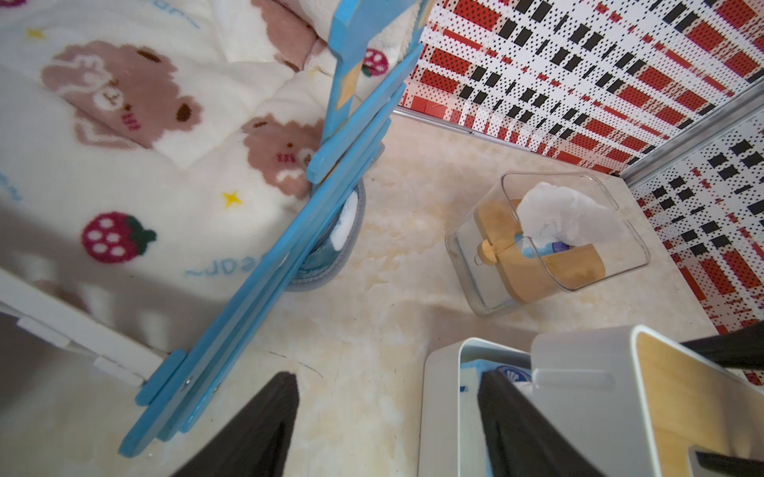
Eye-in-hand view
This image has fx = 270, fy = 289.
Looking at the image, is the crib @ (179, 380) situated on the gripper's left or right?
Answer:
left
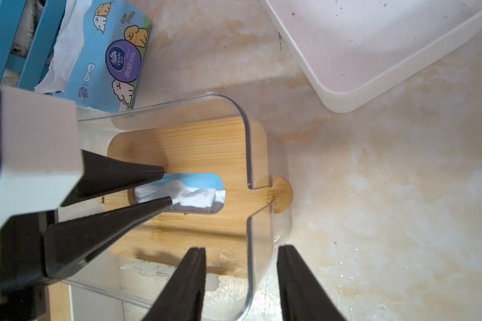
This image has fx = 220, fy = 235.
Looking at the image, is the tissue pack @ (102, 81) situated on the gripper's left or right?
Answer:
left
